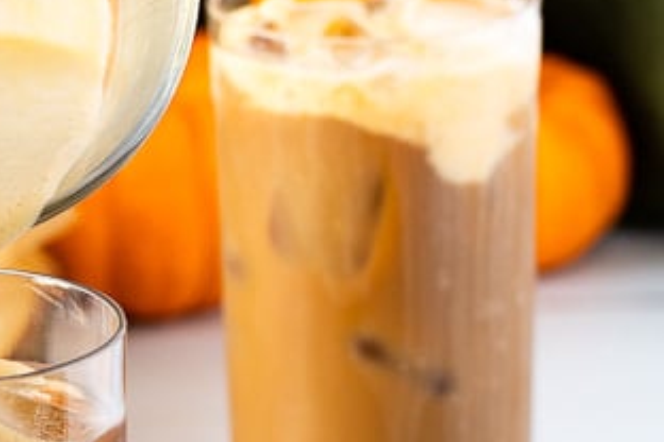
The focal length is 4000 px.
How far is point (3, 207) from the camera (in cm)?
69.0
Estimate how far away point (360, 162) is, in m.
0.847
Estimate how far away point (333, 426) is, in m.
0.873
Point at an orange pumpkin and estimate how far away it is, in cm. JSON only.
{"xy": [156, 213], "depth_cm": 113.7}
